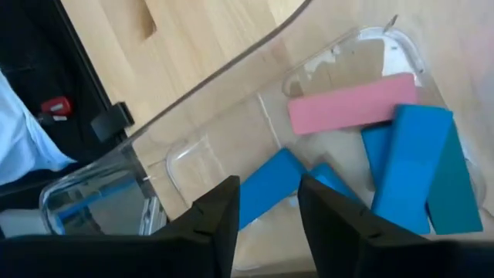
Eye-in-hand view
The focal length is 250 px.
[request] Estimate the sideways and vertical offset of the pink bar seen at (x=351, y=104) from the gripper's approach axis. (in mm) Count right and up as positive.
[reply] +53, +21
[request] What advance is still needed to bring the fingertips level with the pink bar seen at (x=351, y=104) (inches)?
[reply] 2.3
